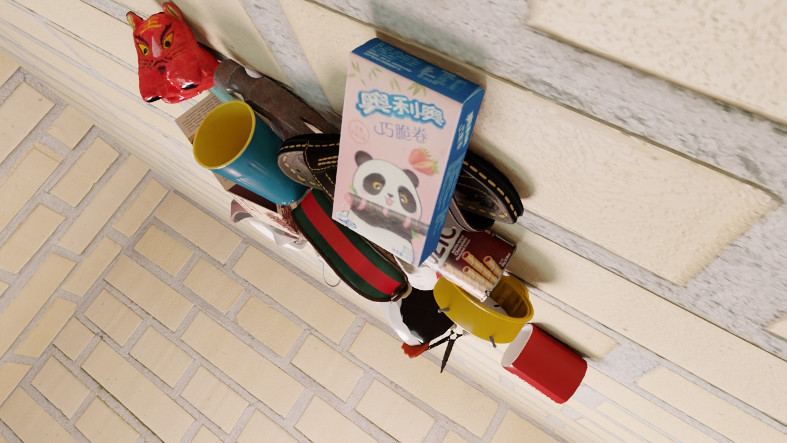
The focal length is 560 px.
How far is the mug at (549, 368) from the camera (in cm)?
87.2
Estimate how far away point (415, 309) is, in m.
0.819
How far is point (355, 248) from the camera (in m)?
0.629
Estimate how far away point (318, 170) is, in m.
0.481
